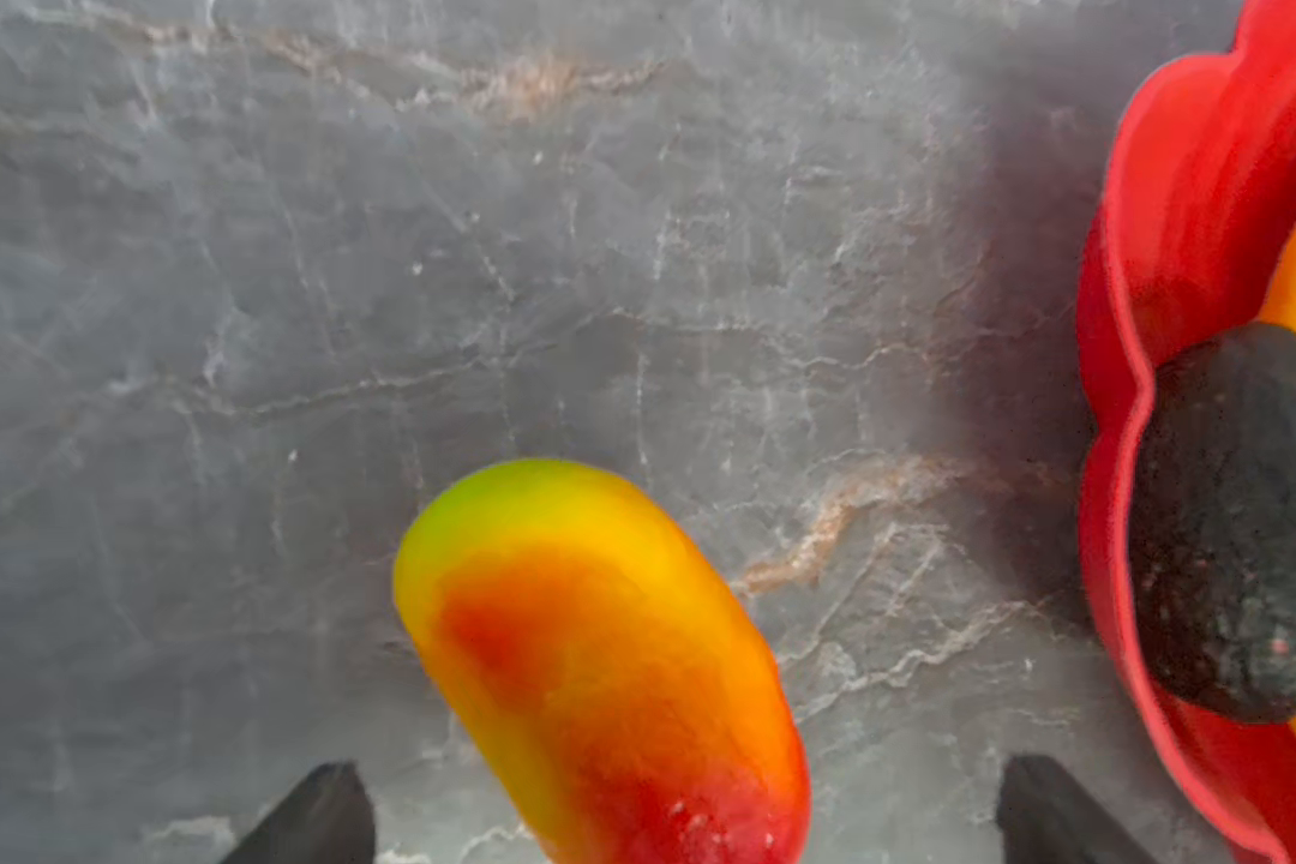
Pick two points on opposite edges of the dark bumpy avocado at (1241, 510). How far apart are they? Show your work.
True span ≈ 8.6 cm
Endpoints: (1241, 327), (1241, 721)
Span in the image = 721 - 327 = 394 px
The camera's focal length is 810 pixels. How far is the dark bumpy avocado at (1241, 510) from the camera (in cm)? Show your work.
Distance from the camera = focal length × true span / span in the image = 810 × 8.6 / 394 = 17.7 cm
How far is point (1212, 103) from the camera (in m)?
0.196
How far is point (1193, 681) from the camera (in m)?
0.179
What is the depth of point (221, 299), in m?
0.145
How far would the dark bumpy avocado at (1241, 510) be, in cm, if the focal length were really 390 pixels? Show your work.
Distance from the camera = focal length × true span / span in the image = 390 × 8.6 / 394 = 8.5 cm
